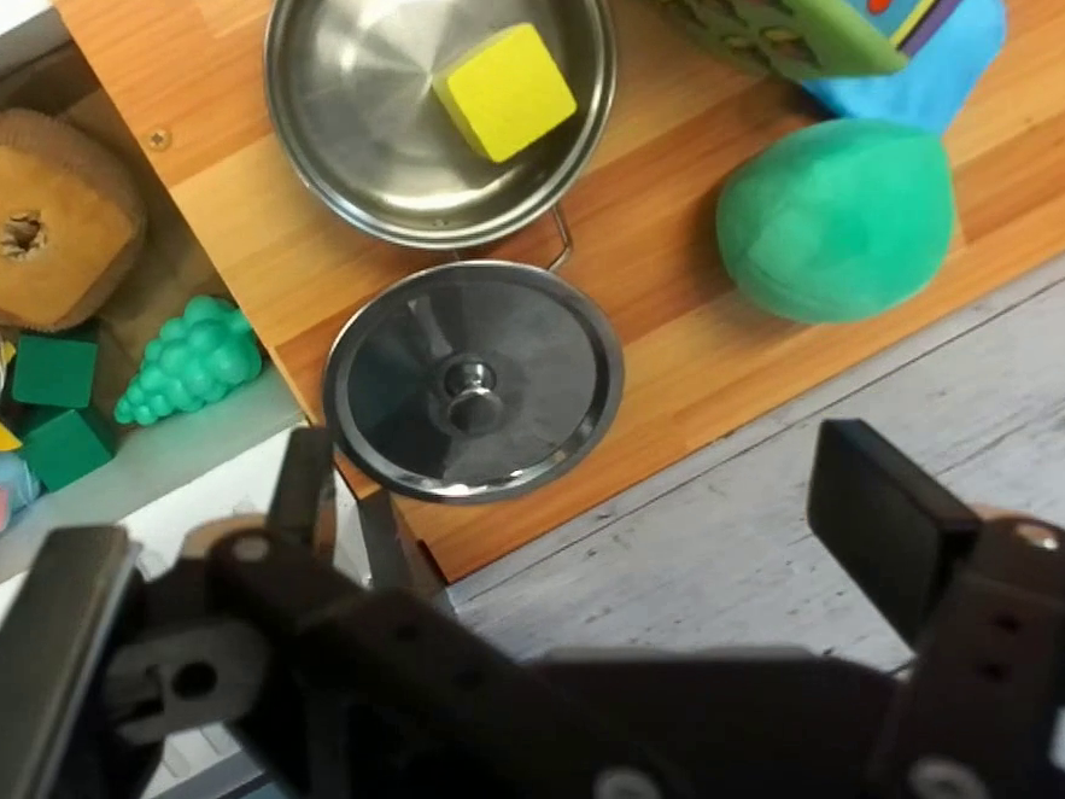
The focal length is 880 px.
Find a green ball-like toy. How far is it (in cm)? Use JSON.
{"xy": [834, 220], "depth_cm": 25.0}
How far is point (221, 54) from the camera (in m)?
0.267
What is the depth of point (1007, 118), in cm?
30.3
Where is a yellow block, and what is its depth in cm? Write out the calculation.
Location: (508, 93)
Opposite edges: (457, 126), (555, 61)
Apparent span = √((555 − 457)² + (126 − 61)²) = 118 px
Real span ≈ 3.2 cm
Depth = focal length × real span / apparent span = 880 × 3.2 / 118 = 23.9 cm
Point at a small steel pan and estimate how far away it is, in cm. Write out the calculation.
Location: (374, 161)
Opposite edges: (265, 90), (615, 90)
Apparent span = 615 − 265 = 350 px
Real span ≈ 10.2 cm
Depth = focal length × real span / apparent span = 880 × 10.2 / 350 = 25.6 cm
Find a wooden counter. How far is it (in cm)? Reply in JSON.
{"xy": [688, 400], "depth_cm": 31.7}
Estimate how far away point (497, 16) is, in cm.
26.6
